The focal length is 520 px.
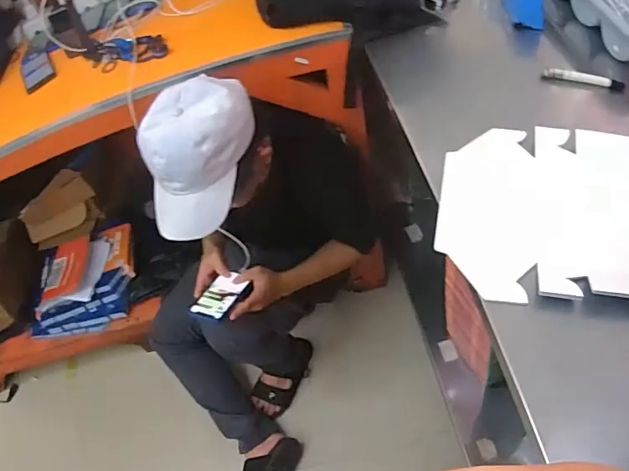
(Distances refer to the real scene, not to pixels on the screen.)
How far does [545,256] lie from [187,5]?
0.942 m

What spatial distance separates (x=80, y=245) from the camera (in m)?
1.559

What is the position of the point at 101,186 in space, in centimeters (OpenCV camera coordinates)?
(-72.0, -17.6, 162.9)

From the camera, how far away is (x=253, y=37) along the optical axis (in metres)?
0.918

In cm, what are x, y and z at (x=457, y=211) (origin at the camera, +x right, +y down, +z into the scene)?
(17.7, -3.2, 62.5)

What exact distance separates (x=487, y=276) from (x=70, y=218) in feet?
4.578

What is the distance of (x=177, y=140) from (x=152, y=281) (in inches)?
34.90

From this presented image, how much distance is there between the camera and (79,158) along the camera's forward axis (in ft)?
4.938

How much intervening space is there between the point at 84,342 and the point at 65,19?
0.947 metres

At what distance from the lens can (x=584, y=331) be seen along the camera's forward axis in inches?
21.15

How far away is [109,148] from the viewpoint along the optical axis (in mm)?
1564

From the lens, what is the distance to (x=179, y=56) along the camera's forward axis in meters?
0.934

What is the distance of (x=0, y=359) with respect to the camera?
4.901 feet

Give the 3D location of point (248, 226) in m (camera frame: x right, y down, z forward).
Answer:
(-0.254, -0.036, 1.979)

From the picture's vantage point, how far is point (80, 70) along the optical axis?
101.2cm

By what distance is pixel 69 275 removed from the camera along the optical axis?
4.927 feet

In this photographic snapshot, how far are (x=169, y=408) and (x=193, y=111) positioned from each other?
0.997 meters
